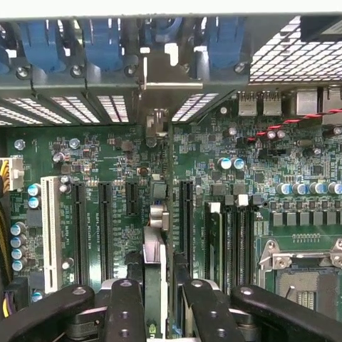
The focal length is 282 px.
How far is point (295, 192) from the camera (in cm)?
21.3
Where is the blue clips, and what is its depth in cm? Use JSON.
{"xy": [56, 43], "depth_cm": 9.1}
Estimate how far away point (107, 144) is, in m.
0.213
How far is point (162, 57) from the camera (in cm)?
10.3
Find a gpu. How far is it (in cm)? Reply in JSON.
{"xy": [155, 263], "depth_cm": 13.2}
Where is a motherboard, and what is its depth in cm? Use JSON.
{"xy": [256, 178], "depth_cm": 21.4}
